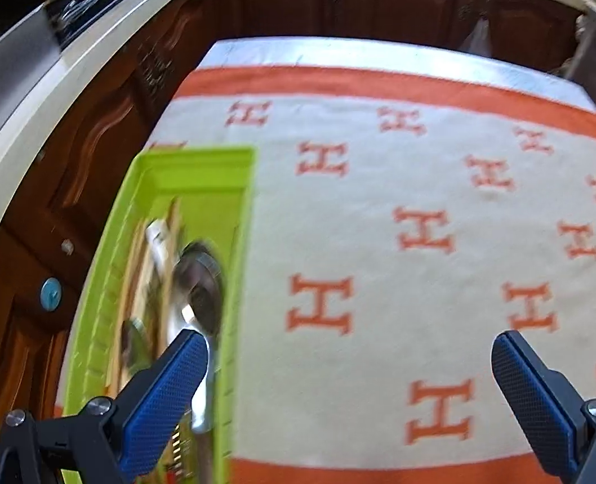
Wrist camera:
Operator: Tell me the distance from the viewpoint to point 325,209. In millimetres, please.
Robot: 300 millimetres from the camera.
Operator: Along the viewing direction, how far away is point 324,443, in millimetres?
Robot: Around 201 millimetres.
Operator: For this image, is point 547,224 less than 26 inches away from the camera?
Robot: Yes
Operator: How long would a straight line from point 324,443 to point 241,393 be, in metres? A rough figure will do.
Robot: 0.07 metres or so.
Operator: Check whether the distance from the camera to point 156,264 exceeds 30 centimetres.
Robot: No
